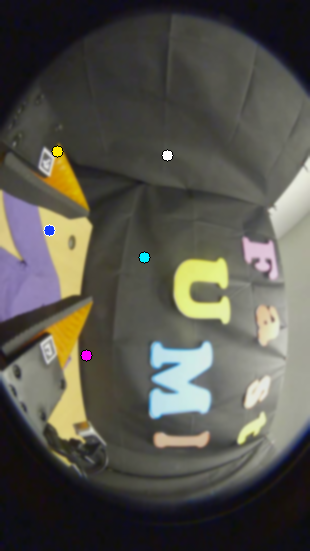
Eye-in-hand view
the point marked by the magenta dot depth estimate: 0.640 meters
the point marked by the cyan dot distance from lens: 0.808 meters
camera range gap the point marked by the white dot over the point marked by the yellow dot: 0.695 meters
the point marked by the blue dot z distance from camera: 0.400 meters
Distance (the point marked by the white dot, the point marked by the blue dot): 0.807 meters
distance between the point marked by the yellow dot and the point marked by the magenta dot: 0.787 meters
